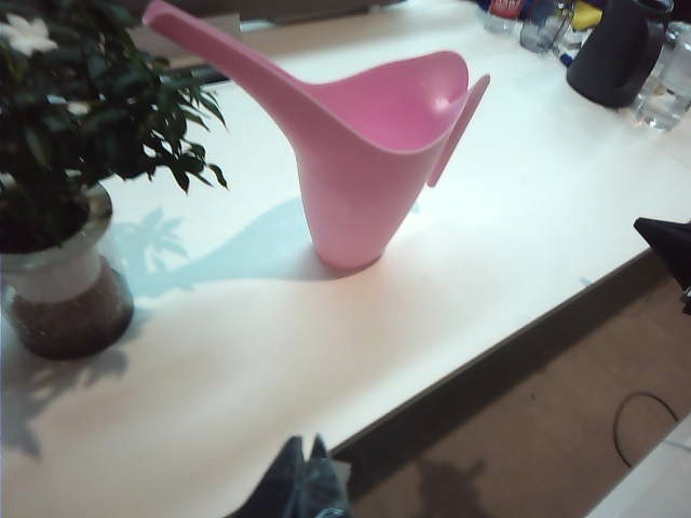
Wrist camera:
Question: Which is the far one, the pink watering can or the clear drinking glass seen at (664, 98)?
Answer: The clear drinking glass.

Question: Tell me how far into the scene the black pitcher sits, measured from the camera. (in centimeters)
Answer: 87.1 centimetres.

